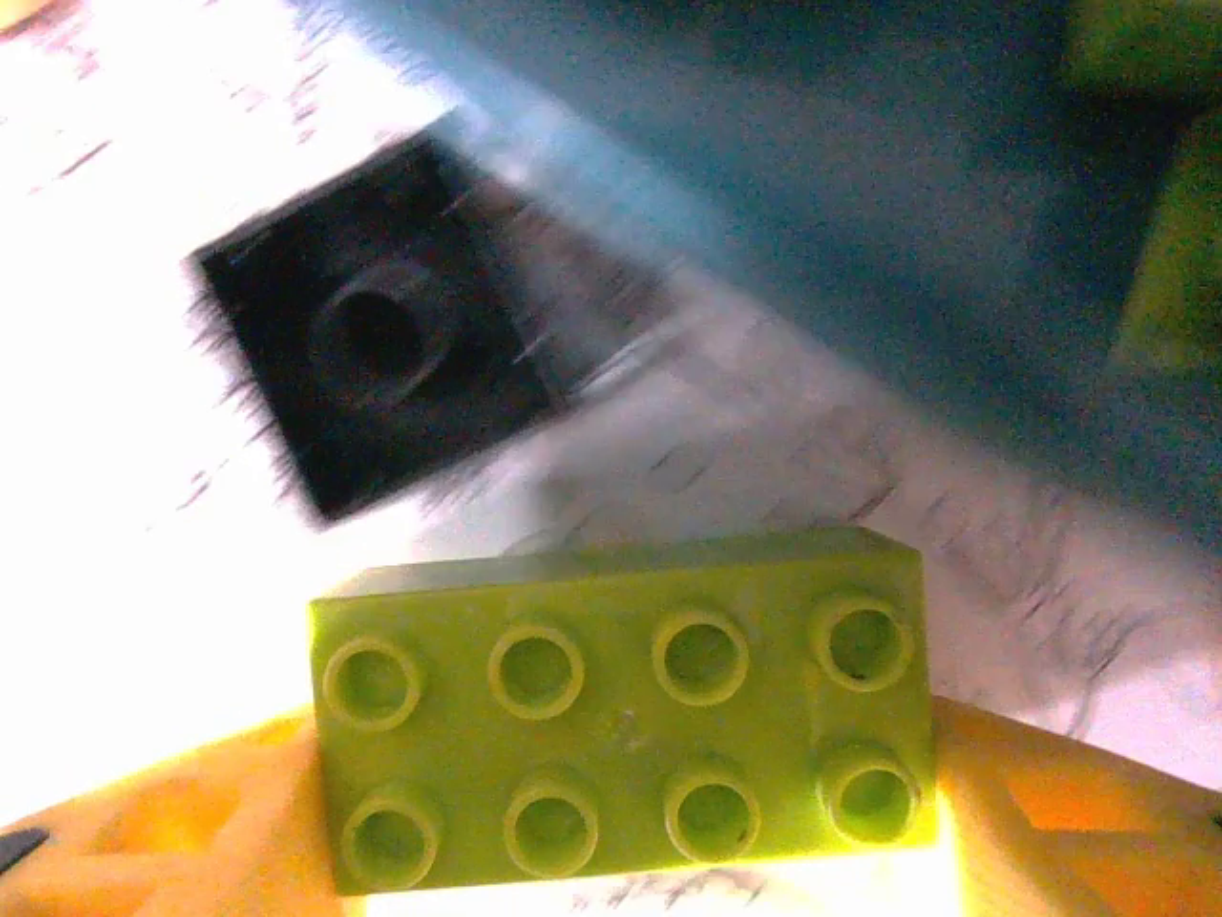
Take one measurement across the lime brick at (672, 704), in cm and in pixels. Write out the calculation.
True size: about 6.1 cm
Opposite edges: (319, 735), (926, 683)
Size in pixels = sqrt((926 - 319)^2 + (735 - 683)^2) = 609 px
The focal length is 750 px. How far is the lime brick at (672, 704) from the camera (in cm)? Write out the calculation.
Depth = focal length * true size / size in pixels = 750 * 6.1 / 609 = 7.5 cm
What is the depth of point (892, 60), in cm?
8.9
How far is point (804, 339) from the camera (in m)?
0.094
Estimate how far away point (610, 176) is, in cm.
9.3
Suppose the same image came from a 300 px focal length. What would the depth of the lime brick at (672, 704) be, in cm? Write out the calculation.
Depth = focal length * true size / size in pixels = 300 * 6.1 / 609 = 3.0 cm
